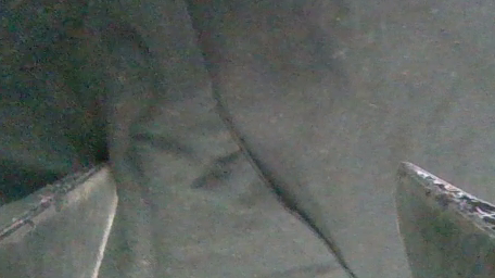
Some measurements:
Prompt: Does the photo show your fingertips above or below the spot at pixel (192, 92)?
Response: Below.

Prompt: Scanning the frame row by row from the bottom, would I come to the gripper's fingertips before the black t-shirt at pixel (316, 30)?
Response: Yes.

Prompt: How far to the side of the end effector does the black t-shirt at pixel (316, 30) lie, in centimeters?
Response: Right: 2.2 centimetres.

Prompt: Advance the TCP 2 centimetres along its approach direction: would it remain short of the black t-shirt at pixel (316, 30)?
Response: Yes.

